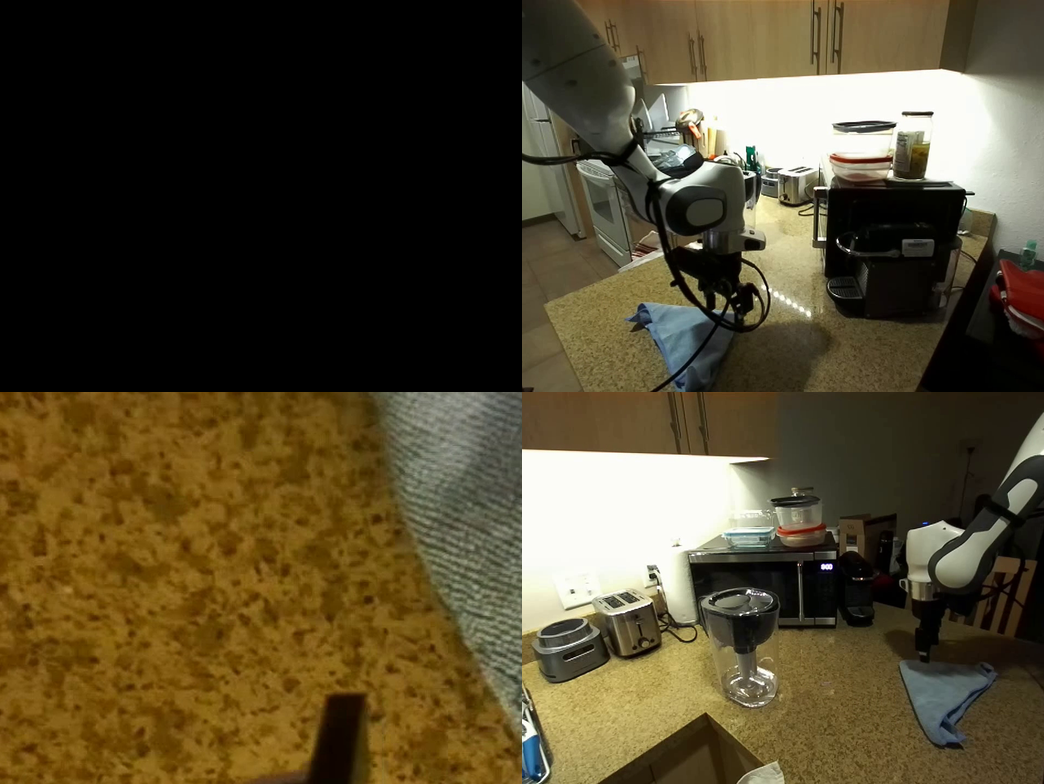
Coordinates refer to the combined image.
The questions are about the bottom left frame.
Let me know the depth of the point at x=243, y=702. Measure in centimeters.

23.6

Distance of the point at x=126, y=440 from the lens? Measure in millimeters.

233

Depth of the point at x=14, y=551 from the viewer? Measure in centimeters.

24.6

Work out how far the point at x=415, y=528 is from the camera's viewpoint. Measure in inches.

7.5

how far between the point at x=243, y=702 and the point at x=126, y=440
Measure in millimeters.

78

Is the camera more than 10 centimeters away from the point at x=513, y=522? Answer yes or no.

Yes

